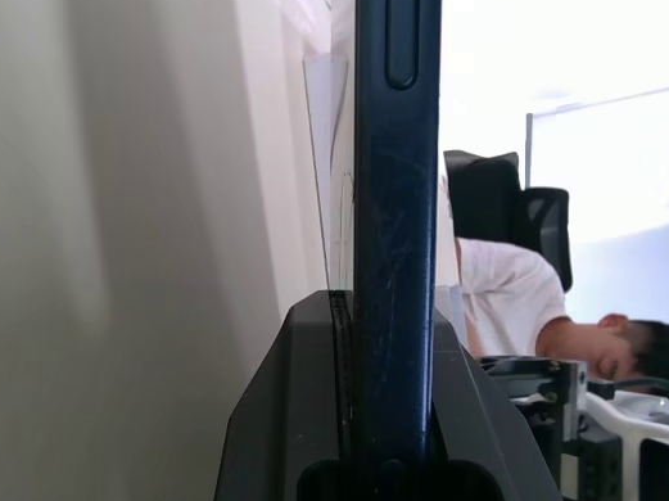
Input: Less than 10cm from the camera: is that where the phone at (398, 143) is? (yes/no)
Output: Yes
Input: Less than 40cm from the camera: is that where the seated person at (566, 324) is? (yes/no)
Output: No
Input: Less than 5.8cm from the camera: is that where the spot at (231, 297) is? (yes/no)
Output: No
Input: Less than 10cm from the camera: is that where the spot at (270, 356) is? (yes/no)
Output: Yes
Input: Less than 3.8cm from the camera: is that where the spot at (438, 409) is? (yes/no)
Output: No
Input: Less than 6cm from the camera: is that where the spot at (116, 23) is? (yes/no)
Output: No
